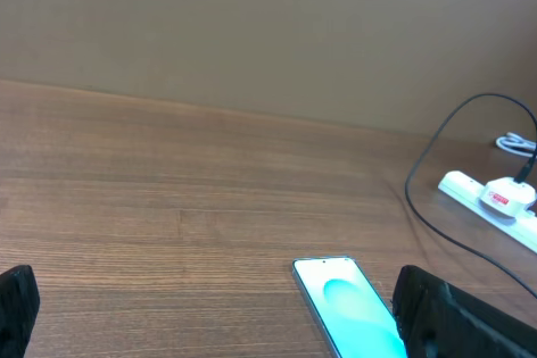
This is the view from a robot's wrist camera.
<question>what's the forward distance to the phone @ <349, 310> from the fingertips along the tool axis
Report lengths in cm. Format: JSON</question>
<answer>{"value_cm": 14.9}</answer>
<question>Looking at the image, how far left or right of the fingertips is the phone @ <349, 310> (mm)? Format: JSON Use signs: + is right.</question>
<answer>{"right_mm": 110}</answer>
